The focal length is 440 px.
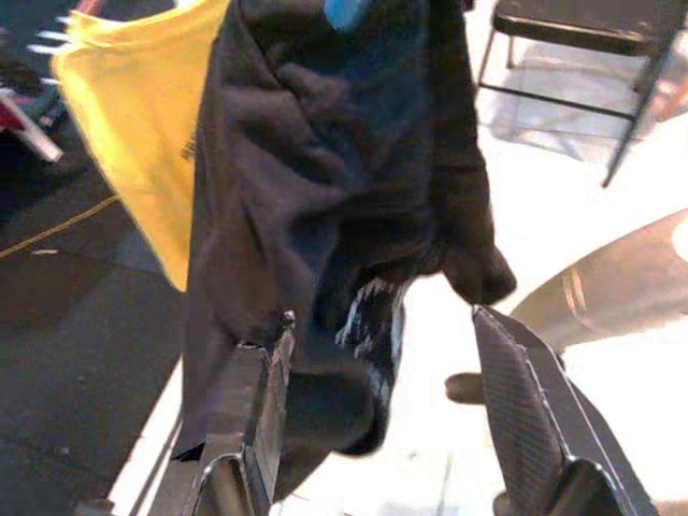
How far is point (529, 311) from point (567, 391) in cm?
47.3

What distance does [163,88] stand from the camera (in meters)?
0.412

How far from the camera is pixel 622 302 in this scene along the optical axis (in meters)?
0.389

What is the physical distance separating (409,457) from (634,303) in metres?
0.549

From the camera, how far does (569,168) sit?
1.206 meters

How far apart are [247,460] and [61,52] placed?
417 millimetres

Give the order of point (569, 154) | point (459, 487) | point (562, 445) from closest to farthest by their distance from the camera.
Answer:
point (562, 445), point (459, 487), point (569, 154)

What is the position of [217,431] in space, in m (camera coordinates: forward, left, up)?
(0.069, 0.020, -0.028)

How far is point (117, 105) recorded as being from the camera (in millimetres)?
395

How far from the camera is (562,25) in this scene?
2.972 feet

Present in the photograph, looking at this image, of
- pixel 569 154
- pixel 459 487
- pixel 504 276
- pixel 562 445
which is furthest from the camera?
pixel 569 154

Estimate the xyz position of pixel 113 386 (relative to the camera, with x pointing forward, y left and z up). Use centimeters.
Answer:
(89.0, 48.0, -27.3)

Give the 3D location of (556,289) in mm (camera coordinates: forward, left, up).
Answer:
(467, -229, -38)

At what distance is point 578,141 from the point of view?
125.2 centimetres

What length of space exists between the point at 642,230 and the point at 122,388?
3.055ft

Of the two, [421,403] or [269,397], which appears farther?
[421,403]

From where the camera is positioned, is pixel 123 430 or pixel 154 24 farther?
pixel 123 430

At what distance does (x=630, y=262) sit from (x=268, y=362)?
397mm

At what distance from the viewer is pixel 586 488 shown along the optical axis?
6.4cm

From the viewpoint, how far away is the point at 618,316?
1.311 ft

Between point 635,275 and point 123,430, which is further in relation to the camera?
point 123,430

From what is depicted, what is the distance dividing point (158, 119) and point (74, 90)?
0.241ft

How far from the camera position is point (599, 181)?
1175mm
